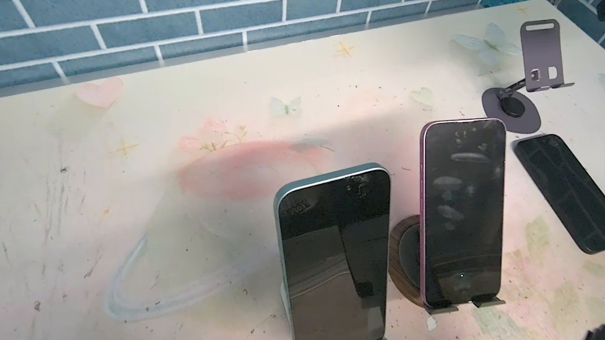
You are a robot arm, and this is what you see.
From the image, estimate how long the black phone near (463, 146) really is. In centimeters, please.

approx. 14.3 cm

Distance of the black phone near (463, 146) from the lens? In centimeters, please.

approx. 26.7 cm

